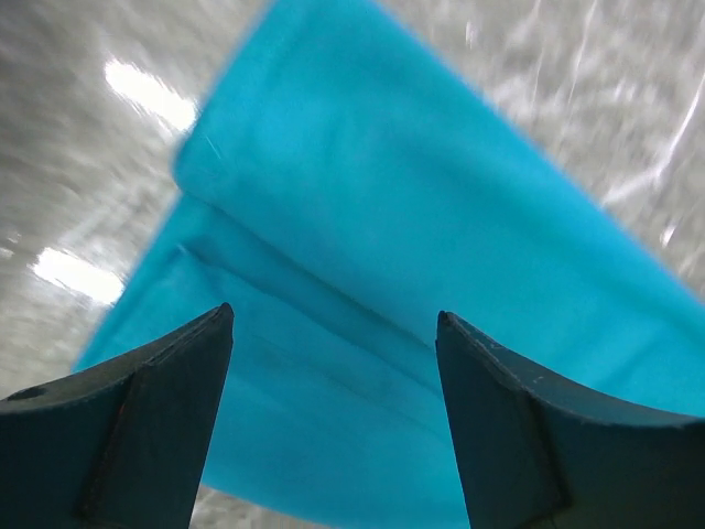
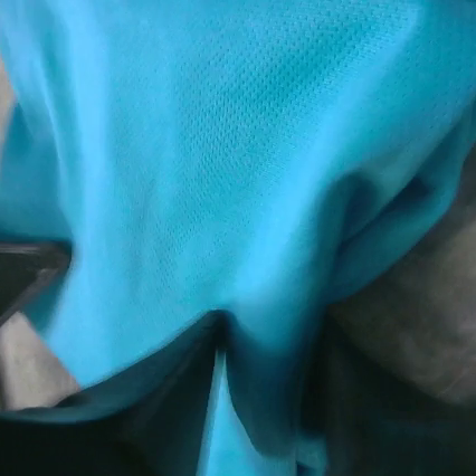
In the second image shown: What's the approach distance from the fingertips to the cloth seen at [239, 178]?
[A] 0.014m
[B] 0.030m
A

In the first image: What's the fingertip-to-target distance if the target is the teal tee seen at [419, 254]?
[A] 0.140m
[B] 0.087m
B

